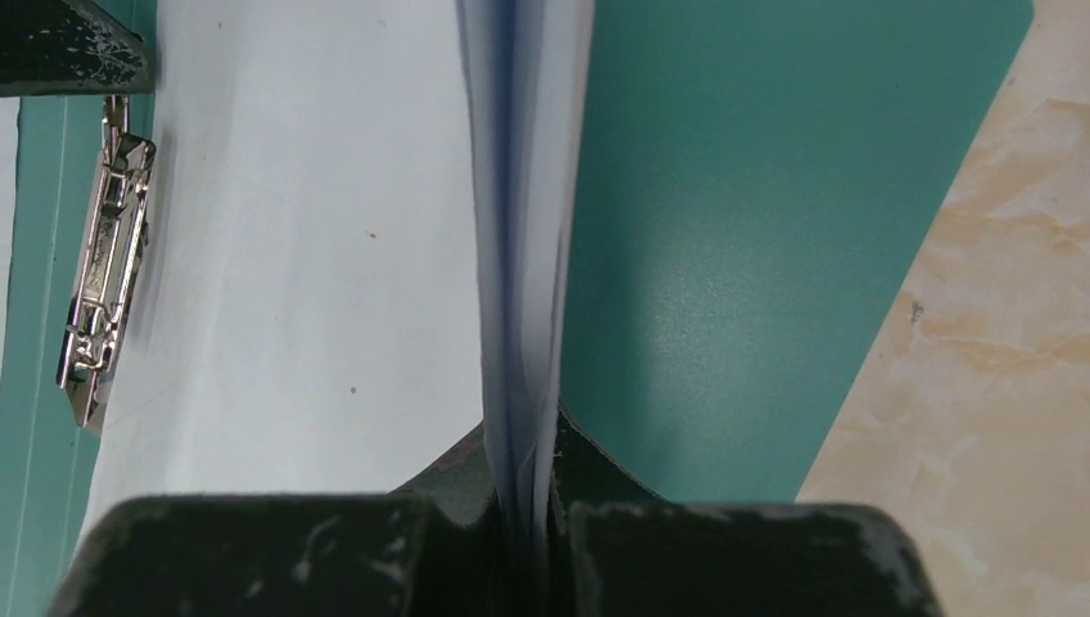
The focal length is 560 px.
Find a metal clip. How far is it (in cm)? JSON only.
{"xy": [115, 228], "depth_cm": 16.6}
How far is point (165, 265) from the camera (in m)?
0.174
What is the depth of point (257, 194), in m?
0.164
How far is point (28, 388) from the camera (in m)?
0.197
